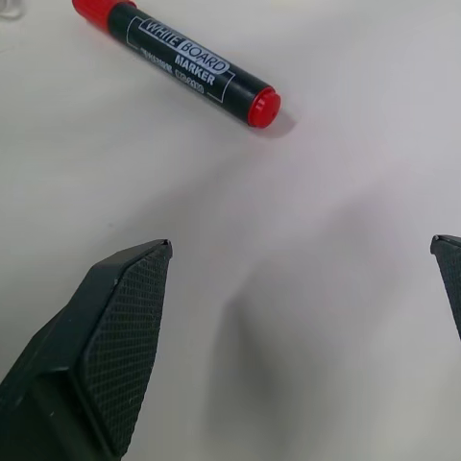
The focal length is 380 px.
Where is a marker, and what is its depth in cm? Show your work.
Position in the image: (178, 60)
Edge pixels: (165, 71), (187, 37)
Size in pixels = sqrt((187 - 165)**2 + (71 - 37)**2) = 40 px
Real size ~ 1.6 cm
Depth = focal length * real size / size in pixels = 380 * 1.6 / 40 = 15.2 cm
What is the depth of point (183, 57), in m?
0.153
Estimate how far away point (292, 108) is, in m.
0.160
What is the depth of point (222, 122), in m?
0.155
